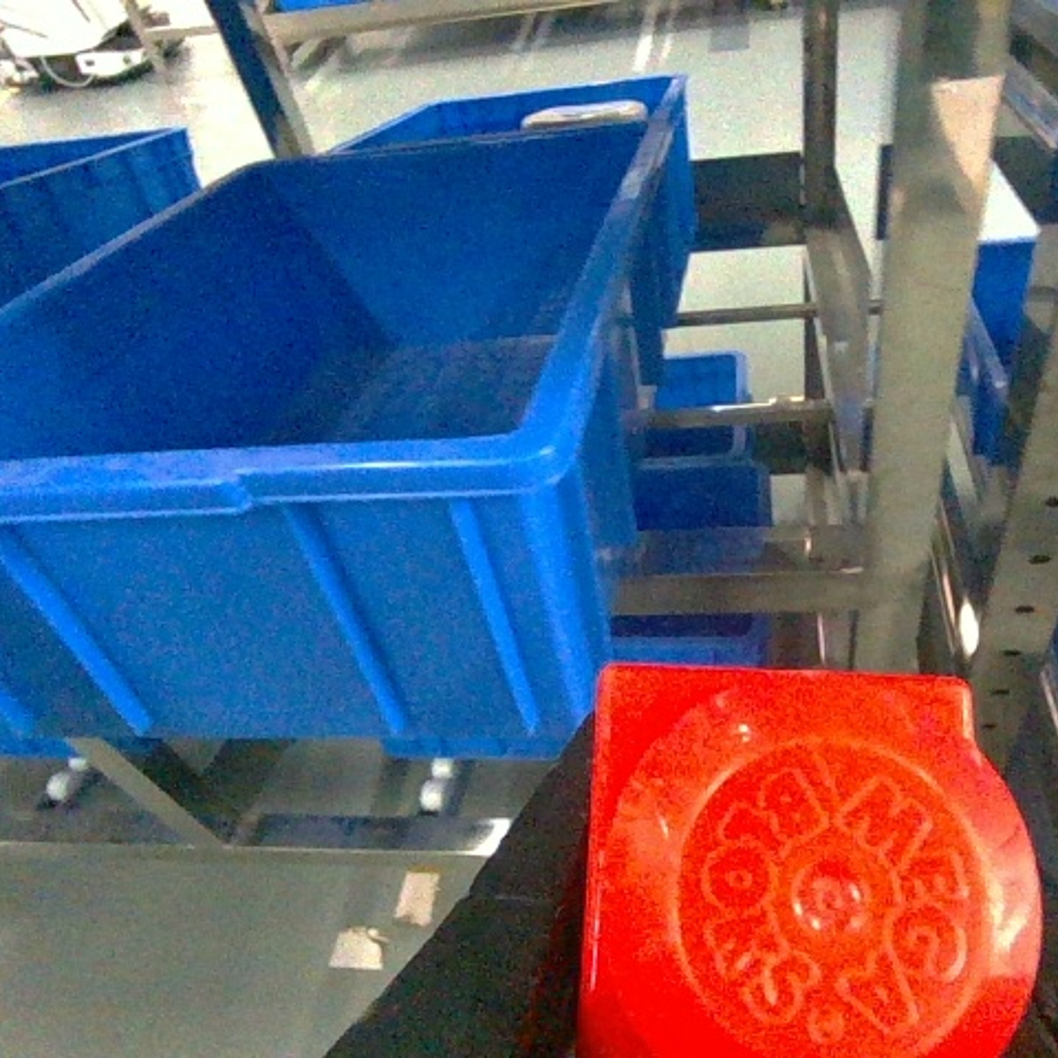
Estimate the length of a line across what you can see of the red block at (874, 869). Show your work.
Actual size: about 3.4 cm
Edge pixels: (590, 859), (1039, 875)
Apparent size = sqrt((1039 - 590)^2 + (875 - 859)^2) = 449 px
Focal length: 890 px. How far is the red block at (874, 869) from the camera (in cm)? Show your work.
Distance = focal length * actual size / apparent size = 890 * 3.4 / 449 = 6.7 cm
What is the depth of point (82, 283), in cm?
52.4
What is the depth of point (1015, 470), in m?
0.50
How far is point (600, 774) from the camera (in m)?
0.07
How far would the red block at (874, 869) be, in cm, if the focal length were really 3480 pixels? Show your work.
Distance = focal length * actual size / apparent size = 3480 * 3.4 / 449 = 26.4 cm
